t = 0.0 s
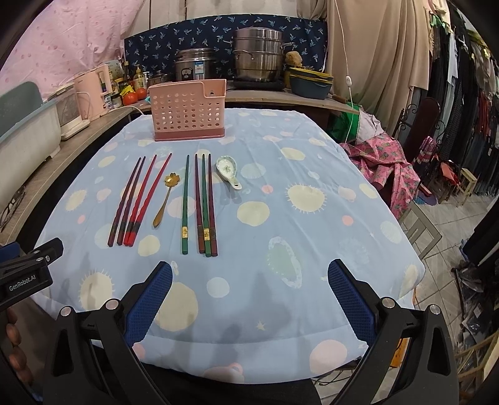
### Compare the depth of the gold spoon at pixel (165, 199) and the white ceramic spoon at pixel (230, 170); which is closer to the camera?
I'd say the gold spoon.

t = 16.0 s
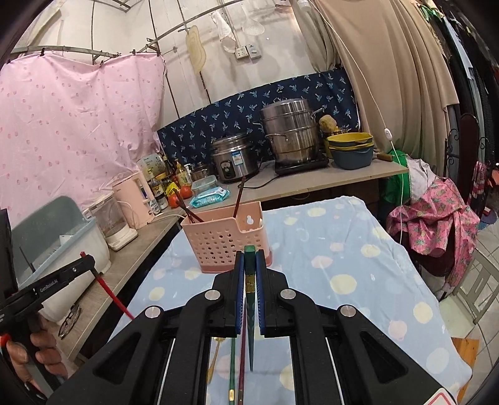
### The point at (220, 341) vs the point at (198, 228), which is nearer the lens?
The point at (220, 341).

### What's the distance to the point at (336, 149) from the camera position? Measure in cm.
Around 80.0cm.

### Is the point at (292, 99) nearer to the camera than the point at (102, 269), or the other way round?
The point at (102, 269) is closest.

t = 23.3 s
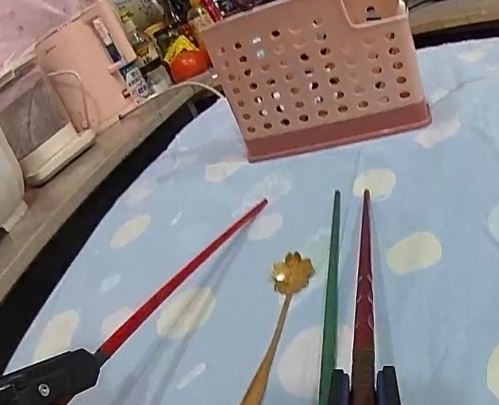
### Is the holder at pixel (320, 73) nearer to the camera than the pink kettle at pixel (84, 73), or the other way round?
That's the holder.

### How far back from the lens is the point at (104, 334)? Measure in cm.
Close to 32.1cm.

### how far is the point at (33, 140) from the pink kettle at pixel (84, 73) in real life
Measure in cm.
Roughly 18.8cm.

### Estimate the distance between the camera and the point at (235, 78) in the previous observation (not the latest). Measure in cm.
Its depth is about 117.3cm.

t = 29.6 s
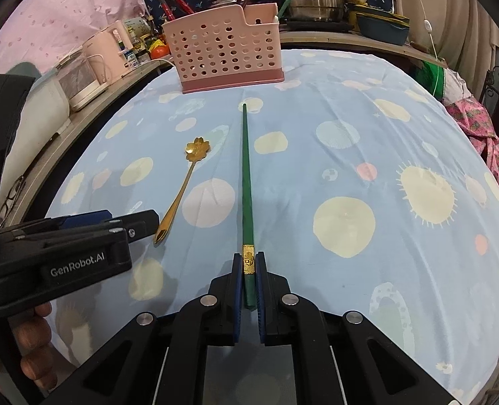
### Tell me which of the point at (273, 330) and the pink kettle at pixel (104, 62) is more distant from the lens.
The pink kettle at pixel (104, 62) sits farther back.

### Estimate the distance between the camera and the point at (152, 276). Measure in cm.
Around 13.6cm.

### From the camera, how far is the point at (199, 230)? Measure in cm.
The depth is 15.2cm.

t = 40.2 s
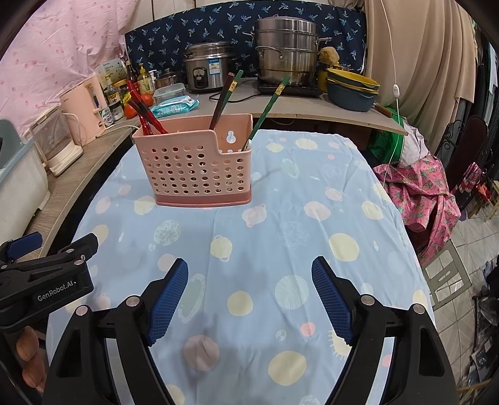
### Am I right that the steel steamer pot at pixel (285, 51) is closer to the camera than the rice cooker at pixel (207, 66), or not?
Yes.

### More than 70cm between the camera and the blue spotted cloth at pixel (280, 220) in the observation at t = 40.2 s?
No.

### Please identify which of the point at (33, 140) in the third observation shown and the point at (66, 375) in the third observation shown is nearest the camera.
Should be the point at (66, 375) in the third observation shown.

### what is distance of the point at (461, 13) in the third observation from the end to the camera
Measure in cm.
Approximately 64.3cm.

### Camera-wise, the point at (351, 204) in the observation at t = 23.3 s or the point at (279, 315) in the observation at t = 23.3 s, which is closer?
Looks like the point at (279, 315) in the observation at t = 23.3 s.

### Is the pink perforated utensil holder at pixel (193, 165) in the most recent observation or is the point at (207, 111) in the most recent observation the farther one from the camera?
The more distant is the point at (207, 111) in the most recent observation.

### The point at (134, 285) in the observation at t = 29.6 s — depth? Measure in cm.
Maybe 13.3cm.

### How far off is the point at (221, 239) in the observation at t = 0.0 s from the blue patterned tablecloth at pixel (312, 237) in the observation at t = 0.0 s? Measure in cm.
Around 12.0cm, point to point.

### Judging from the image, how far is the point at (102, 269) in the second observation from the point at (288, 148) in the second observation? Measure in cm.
About 95.7cm apart.

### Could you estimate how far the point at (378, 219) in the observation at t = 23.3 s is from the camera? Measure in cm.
28.6cm.

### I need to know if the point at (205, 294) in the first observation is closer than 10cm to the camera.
No.

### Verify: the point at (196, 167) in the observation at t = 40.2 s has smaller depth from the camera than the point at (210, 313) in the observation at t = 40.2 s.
No.

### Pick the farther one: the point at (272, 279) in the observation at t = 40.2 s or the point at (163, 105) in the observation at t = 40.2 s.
The point at (163, 105) in the observation at t = 40.2 s lies farther out.

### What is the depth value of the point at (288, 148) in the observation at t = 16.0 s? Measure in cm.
About 90.5cm.

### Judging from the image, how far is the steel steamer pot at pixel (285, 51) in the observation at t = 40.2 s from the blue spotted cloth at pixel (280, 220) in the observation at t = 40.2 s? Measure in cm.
They're about 69.3cm apart.

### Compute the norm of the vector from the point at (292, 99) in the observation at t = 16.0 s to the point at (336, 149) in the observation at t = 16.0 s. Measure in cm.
Just about 32.2cm.

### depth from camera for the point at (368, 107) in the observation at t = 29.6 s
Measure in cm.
It's roughly 21.4cm from the lens.

